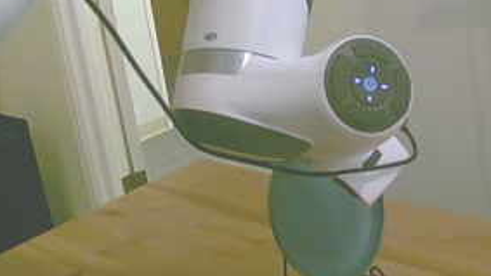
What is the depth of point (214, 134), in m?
0.50
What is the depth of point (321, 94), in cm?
47.0
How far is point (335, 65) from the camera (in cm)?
47.3
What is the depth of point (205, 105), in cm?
49.2
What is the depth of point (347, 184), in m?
0.61
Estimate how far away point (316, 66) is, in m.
0.48
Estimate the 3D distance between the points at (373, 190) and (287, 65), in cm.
18.9
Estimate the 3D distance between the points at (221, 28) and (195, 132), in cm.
7.9
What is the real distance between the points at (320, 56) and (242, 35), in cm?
6.3
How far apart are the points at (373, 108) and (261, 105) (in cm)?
8.0
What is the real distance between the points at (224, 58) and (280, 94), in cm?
5.0
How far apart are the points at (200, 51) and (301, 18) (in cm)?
8.4
